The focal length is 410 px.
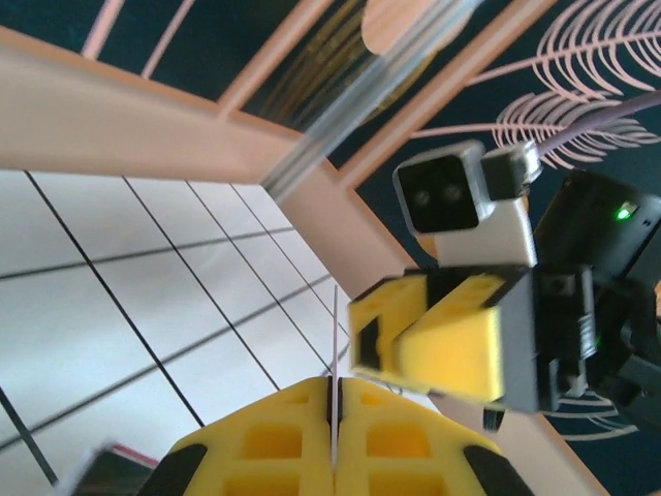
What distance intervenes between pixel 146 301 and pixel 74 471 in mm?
145

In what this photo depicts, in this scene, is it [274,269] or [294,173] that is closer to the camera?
[274,269]

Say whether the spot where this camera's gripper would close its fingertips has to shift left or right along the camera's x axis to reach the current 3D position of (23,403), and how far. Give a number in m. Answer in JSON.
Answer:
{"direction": "left", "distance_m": 0.173}

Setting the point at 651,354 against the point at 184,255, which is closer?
the point at 651,354

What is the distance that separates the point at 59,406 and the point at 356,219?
0.548m

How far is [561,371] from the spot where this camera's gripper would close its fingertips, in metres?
0.145

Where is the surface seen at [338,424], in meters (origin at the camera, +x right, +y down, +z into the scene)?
(0.002, 0.030, 0.070)

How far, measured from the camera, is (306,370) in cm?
45.2

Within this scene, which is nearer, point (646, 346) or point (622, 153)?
point (646, 346)

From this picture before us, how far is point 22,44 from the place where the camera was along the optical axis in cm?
26.9

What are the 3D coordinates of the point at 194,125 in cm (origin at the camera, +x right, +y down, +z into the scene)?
(-15.3, -14.3, 46.5)

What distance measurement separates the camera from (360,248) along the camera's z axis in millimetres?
726

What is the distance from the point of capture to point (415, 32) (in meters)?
0.629

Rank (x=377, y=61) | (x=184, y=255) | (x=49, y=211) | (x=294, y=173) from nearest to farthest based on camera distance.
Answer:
1. (x=49, y=211)
2. (x=184, y=255)
3. (x=377, y=61)
4. (x=294, y=173)

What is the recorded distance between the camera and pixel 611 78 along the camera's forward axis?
0.568 m

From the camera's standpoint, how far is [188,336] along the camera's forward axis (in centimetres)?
35.5

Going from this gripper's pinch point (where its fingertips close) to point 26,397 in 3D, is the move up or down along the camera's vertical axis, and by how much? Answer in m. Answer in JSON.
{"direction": "down", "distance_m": 0.050}

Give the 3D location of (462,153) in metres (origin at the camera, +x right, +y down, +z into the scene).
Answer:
(0.064, -0.047, 0.196)

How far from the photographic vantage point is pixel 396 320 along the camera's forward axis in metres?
0.183

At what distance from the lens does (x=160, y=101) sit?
1.303 ft

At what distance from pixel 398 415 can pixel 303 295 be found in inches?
19.37

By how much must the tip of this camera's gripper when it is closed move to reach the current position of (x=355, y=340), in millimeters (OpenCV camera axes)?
(9, 2, 69)

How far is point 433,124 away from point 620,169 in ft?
0.907

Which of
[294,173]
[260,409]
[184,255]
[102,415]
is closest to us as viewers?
[260,409]

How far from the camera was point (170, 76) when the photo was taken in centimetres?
38.1

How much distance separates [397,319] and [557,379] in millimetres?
81
